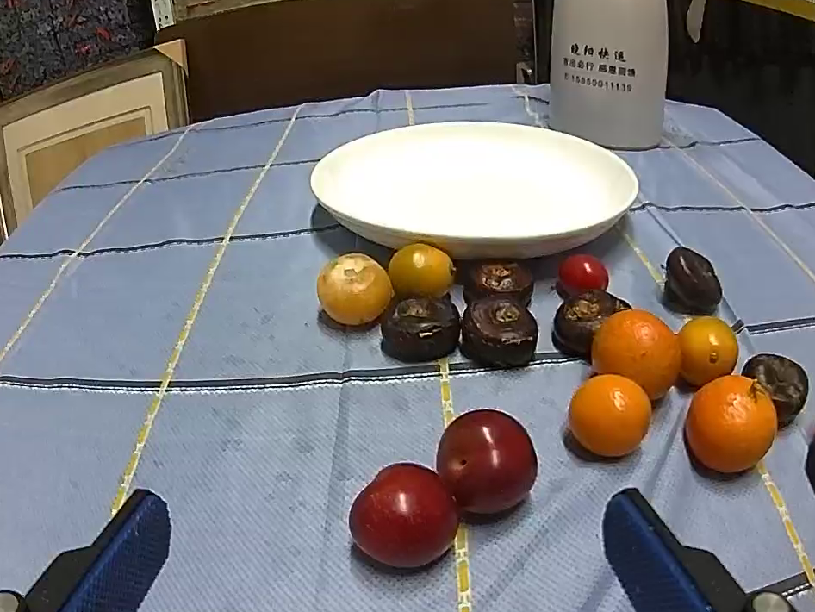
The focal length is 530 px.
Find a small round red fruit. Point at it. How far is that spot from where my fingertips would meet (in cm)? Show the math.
Where the fingertips would meet: pixel (384, 486), depth ≈ 13.1 cm
Small round red fruit: pixel (486, 455), depth ≈ 19.0 cm
Forward = object depth − fingertip depth = 19.0 − 13.1 = 5.9 cm
Right of the fingertips ≈ 3.7 cm
Down from the fingertips ≈ 0.5 cm
Straight-line distance = √(forward² + right² + down²) = √(5.9² + 3.7² + 0.5²) = 7.0 cm
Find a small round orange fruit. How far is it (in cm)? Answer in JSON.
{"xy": [730, 424], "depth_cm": 18.9}
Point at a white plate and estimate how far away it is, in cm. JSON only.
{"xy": [481, 190], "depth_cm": 42.3}
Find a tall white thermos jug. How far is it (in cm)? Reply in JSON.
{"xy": [610, 50], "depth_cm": 45.0}
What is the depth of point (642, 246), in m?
0.355
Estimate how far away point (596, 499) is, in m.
0.203
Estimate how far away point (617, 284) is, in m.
0.322
